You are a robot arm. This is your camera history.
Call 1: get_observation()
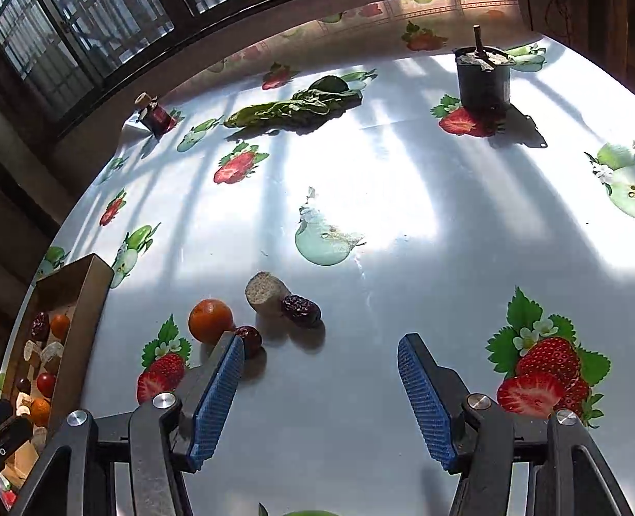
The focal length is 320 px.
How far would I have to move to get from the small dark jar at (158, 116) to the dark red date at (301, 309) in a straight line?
approx 58.4 cm
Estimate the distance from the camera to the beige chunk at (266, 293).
Roughly 19.9 cm from the viewpoint.
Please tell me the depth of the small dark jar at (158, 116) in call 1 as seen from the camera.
55.0 cm, roughly.
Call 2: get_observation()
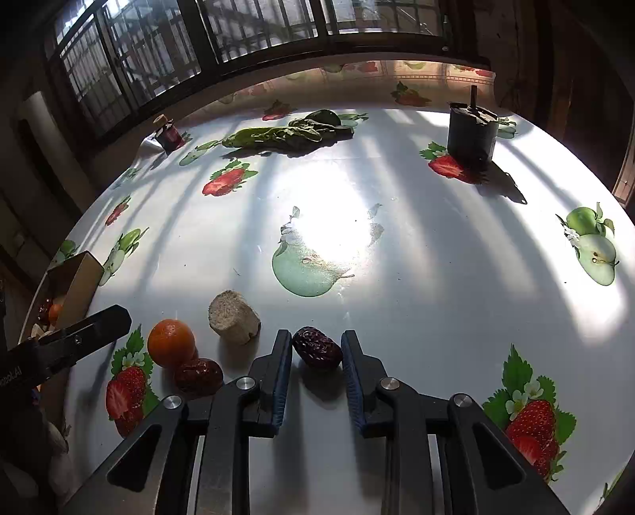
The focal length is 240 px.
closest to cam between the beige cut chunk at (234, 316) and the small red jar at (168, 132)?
The beige cut chunk is nearer the lens.
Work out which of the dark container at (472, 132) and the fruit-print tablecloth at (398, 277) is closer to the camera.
Closer: the fruit-print tablecloth
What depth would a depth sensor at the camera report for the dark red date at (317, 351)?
10.6 cm, roughly.
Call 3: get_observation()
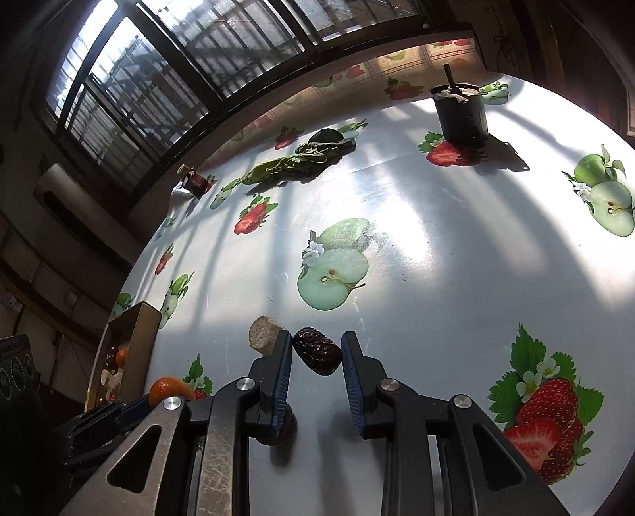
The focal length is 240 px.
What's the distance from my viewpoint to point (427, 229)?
Around 16.3 cm.
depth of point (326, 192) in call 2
Somewhere near 20.4 cm.
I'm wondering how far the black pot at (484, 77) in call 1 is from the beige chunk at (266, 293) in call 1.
It comes to 26.7 cm.
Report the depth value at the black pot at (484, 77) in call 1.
22.7 cm or so.
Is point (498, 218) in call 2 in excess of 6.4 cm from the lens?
Yes.
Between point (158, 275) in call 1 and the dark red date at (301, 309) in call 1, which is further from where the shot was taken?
Point (158, 275) in call 1 is farther.
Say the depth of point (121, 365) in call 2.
Looks like 13.8 cm.
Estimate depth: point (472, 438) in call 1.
The camera is 6.4 cm from point (472, 438) in call 1.
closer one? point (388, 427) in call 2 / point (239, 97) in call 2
Point (388, 427) in call 2, by the look of it.
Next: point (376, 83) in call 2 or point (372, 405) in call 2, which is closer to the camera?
Point (372, 405) in call 2 is nearer.
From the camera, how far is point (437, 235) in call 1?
Approximately 20.3 cm.
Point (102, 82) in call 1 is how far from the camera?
Looks like 117.5 cm.
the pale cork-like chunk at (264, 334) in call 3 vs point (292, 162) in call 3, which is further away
My answer is point (292, 162) in call 3.
